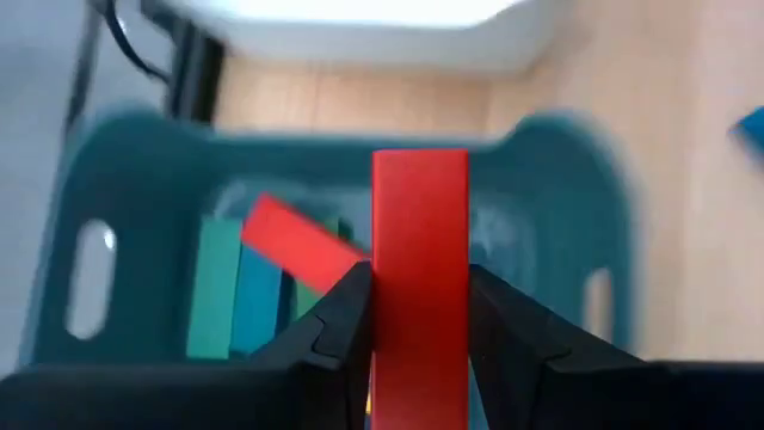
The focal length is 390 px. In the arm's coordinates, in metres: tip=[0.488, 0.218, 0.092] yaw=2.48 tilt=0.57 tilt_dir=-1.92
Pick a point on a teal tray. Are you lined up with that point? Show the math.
Teal tray: pixel (133, 169)
Going straight down, the gripper lands at: (420, 286)
Offset right in the picture ≈ -0.126 m
Offset up in the picture ≈ 0.051 m
Picture right, in the arm's axes = (cos(yaw), sin(yaw)) = (cos(2.48), sin(2.48)) = (-0.789, 0.614)
Picture up, in the arm's axes = (-sin(yaw), cos(yaw)) = (-0.614, -0.789)
Move = offset right · picture right + offset up · picture up = -0.126 · (-0.789, 0.614) + 0.051 · (-0.614, -0.789) = (0.068, -0.118) m
Goal = tip + move = (0.488, 0.218) + (0.068, -0.118) = (0.556, 0.100) m
Length of the move = √(0.068² + (-0.118)²) = 0.136 m
Lined up (within 0.02 m)? 0.136 ≥ 0.02, so no
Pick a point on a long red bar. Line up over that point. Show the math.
Long red bar: pixel (418, 252)
Going straight down, the gripper lands at: (420, 286)
Offset right in the picture ≈ 0.002 m
Offset up in the picture ≈ 0.008 m
Picture right, in the arm's axes = (cos(yaw), sin(yaw)) = (cos(2.48), sin(2.48)) = (-0.789, 0.614)
Picture up, in the arm's axes = (-sin(yaw), cos(yaw)) = (-0.614, -0.789)
Move = offset right · picture right + offset up · picture up = 0.002 · (-0.789, 0.614) + 0.008 · (-0.614, -0.789) = (-0.006, -0.005) m
Goal = tip + move = (0.488, 0.218) + (-0.006, -0.005) = (0.482, 0.213) m
Length of the move = √((-0.006)² + (-0.005)²) = 0.008 m
Lined up before moving (within 0.02 m)? 0.008 < 0.02, so yes
